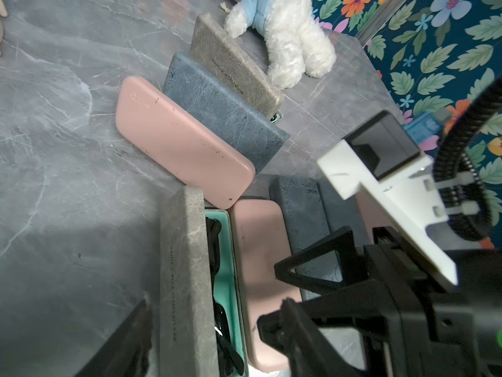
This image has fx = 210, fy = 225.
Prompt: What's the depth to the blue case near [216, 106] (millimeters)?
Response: 254 mm

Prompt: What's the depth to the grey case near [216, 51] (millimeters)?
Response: 293 mm

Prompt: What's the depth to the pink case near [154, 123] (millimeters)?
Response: 224 mm

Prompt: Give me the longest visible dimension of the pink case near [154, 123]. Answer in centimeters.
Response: 16.3 cm

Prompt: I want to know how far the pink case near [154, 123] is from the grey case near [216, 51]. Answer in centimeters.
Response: 14.8 cm

